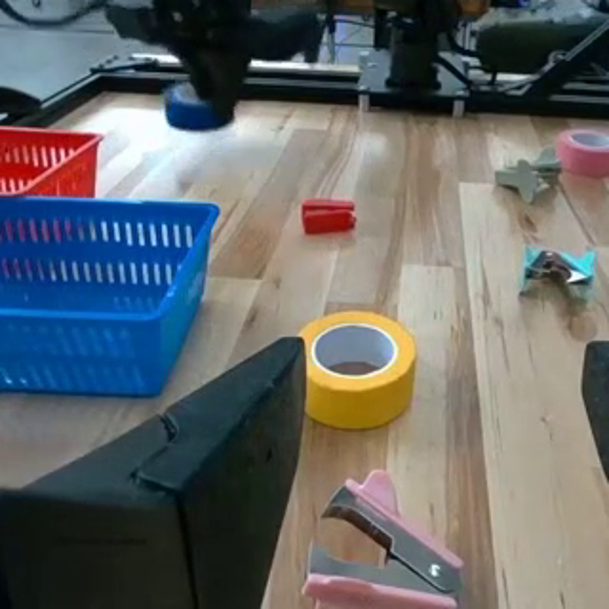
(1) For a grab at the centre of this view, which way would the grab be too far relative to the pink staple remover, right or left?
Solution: Left.
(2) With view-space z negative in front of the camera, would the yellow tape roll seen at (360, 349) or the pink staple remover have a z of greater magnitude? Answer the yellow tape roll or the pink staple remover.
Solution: The yellow tape roll.
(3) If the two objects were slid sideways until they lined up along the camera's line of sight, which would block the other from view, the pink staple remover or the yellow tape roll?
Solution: The pink staple remover.
